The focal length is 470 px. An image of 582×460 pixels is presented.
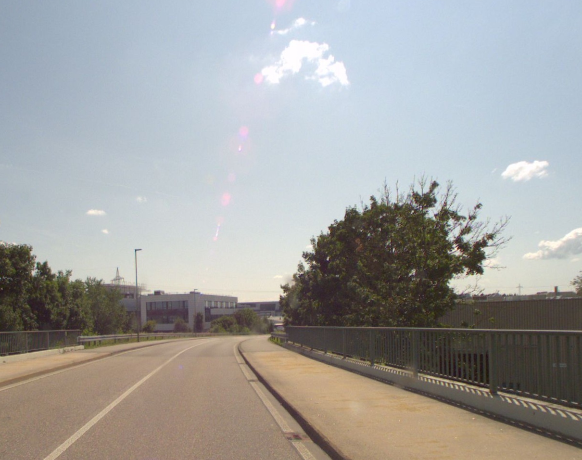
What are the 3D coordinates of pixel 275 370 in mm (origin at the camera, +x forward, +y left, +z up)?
(13004, 433, -3916)

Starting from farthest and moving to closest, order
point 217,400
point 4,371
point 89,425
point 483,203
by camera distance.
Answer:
point 483,203
point 4,371
point 217,400
point 89,425

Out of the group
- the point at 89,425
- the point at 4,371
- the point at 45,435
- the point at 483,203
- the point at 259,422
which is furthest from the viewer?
the point at 483,203

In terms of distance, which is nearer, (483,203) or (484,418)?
(484,418)

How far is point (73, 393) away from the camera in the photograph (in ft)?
29.6

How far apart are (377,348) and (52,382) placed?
326 inches

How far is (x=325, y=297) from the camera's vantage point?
2737cm

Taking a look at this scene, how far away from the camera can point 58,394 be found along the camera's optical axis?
878 cm

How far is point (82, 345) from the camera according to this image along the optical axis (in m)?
24.6

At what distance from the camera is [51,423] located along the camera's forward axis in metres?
6.24

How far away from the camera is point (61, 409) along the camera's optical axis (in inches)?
288

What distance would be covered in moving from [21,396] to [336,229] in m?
22.0

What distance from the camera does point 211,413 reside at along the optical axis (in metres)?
7.41

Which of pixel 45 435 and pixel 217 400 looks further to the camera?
pixel 217 400

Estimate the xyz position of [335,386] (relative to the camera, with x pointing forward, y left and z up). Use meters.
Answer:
(9.72, -0.91, -3.20)

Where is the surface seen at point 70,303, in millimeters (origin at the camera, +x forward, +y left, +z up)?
(28955, 14744, -4629)

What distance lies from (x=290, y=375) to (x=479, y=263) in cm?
1150

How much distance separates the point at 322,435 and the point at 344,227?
77.0 ft

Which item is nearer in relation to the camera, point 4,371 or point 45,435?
point 45,435

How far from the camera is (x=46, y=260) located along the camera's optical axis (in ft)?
86.3

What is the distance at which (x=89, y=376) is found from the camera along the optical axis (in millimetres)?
12208

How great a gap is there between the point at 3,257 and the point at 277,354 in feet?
51.9

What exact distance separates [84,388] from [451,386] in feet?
25.7
